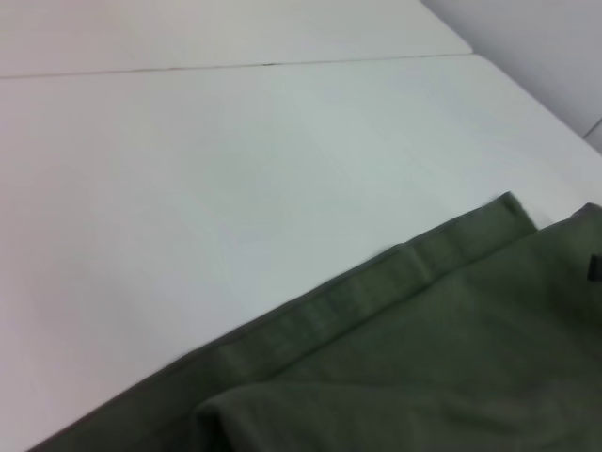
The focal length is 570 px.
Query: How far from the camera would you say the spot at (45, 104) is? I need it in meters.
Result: 0.370
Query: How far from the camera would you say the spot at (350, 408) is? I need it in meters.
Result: 0.280
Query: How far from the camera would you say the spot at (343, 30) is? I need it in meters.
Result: 0.695
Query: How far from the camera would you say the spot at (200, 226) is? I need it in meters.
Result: 0.357
